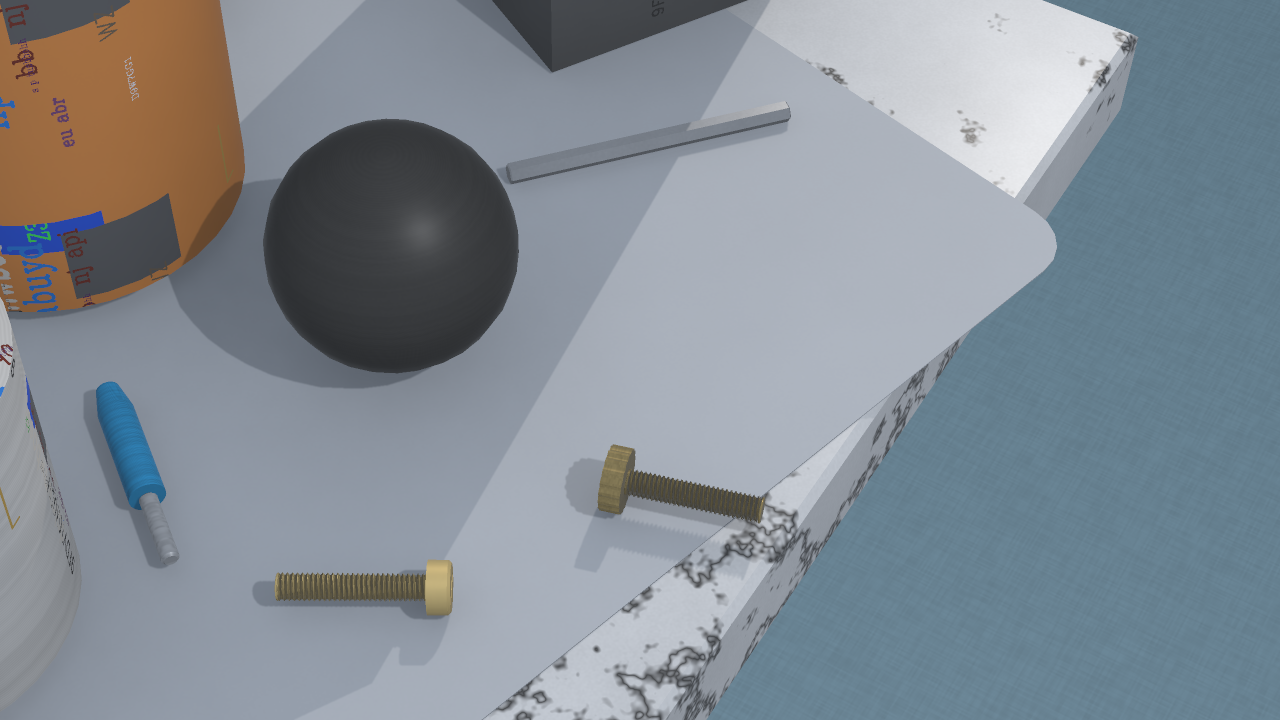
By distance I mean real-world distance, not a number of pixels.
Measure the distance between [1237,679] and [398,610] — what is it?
1143mm

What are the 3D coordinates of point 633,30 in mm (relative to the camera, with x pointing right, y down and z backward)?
(-2, -85, -563)

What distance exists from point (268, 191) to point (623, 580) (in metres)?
0.144

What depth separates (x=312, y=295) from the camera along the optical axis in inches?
17.98

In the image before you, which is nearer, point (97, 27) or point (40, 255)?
point (97, 27)

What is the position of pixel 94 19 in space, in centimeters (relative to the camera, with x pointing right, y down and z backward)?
(-11.1, -6.9, -44.0)

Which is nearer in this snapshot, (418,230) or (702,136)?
(418,230)

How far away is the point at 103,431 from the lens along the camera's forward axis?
472 millimetres

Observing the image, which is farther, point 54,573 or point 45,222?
point 45,222

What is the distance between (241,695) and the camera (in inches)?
17.08

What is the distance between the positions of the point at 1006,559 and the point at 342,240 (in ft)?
3.784

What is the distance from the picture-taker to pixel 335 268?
1.483ft

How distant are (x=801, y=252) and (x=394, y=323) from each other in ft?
0.364

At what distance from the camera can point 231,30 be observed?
56.7 cm

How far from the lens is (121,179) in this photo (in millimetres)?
473

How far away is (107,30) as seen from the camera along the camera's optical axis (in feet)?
1.458

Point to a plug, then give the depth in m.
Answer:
(135, 465), 0.462 m

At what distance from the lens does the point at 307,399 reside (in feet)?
1.591
